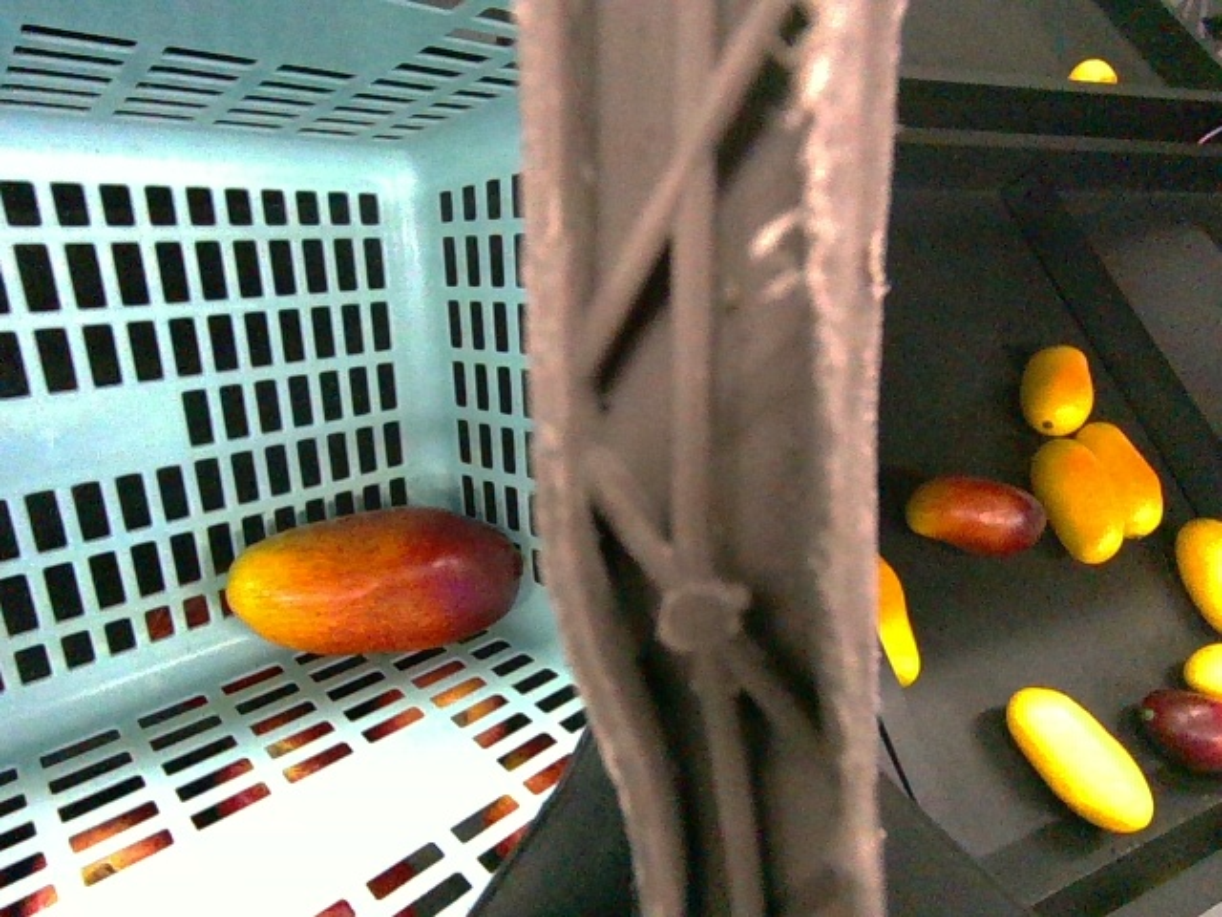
[INFO] the mango at (388, 581) real-world length: 11.3 centimeters.
[INFO] the basket depth (from camera): 28.9 centimeters.
[INFO] gripper opening for the mango at (388, 581): 5.4 centimeters.
[INFO] range to the mango at (388, 581): 29.5 centimeters.
